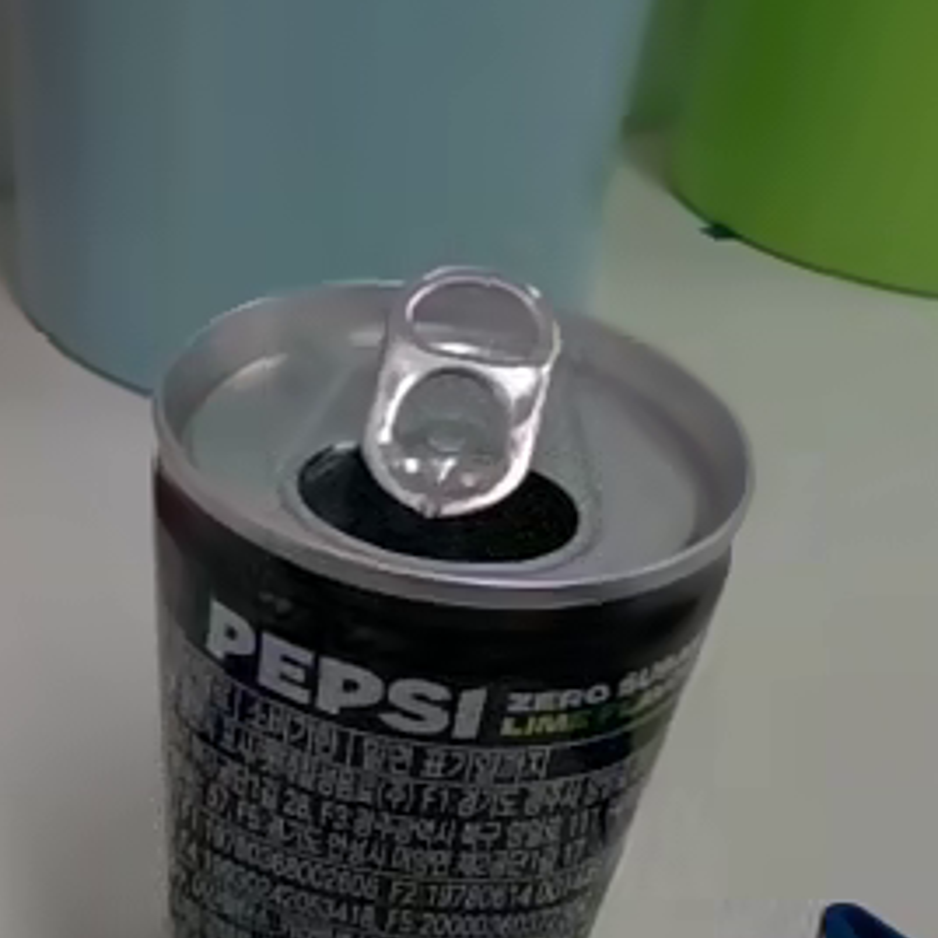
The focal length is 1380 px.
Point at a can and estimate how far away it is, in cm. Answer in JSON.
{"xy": [425, 638], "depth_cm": 10.3}
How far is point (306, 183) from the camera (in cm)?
28.9
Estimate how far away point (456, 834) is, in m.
0.115
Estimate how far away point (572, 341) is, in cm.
13.3
